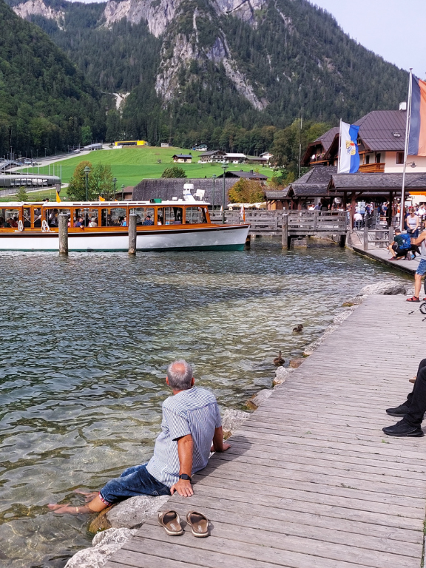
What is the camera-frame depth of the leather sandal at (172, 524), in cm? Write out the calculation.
Opposite edges: (158, 513), (183, 533)
Real size across the view ~ 22.9 cm
Size in the image = sqrt((183 - 158)**2 + (533 - 513)**2) = 32 px
Focal length ~ 600 px
Depth = focal length * real size / size in the image = 600 * 22.9 / 32 = 429.4 cm
